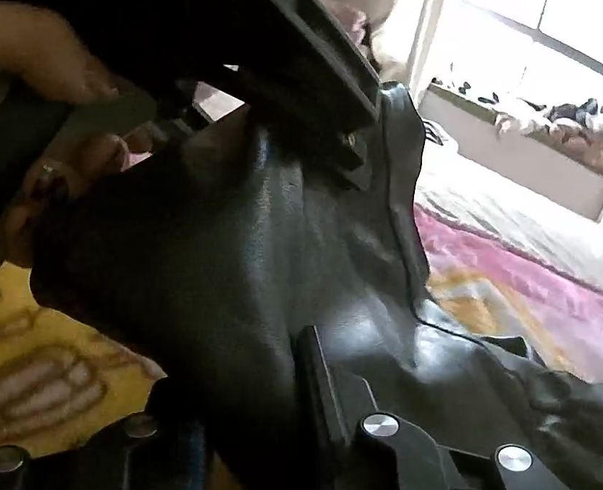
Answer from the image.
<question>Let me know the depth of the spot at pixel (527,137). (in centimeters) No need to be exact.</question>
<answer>Around 247 cm</answer>
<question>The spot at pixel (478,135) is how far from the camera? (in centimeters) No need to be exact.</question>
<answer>Around 260 cm</answer>
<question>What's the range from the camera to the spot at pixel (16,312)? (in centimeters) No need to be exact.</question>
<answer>Around 23 cm</answer>
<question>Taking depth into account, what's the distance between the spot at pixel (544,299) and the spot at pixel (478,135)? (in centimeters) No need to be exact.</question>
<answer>Around 232 cm</answer>
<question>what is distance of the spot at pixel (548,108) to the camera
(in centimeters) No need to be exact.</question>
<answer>Around 247 cm</answer>
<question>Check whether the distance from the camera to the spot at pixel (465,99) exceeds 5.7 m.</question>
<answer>No</answer>
